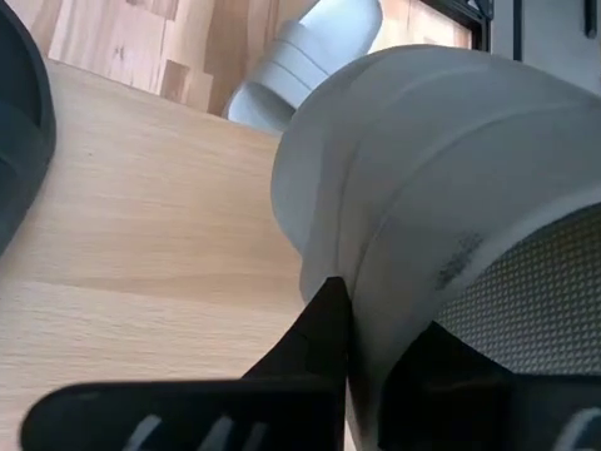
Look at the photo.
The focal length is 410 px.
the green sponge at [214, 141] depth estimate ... not visible
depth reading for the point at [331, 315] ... 3.2 inches
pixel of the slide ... [368, 295]
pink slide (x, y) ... pink slide not found
